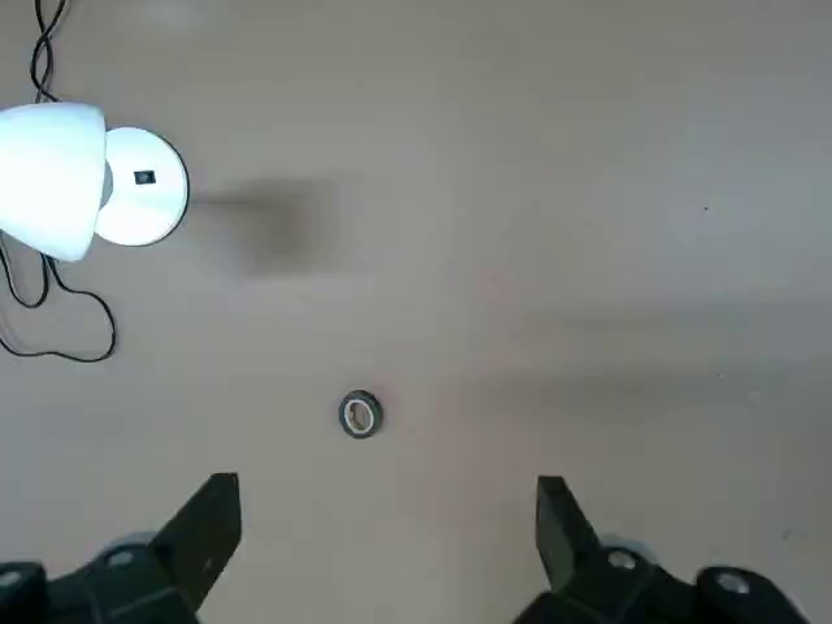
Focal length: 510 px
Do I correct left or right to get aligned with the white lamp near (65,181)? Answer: Left, judging by the image.
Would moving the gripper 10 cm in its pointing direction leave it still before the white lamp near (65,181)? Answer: Yes
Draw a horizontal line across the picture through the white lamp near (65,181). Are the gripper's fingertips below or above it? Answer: In the picture, the gripper's fingertips are below the white lamp near (65,181).
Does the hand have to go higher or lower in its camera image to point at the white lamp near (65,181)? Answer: Nudge it up.
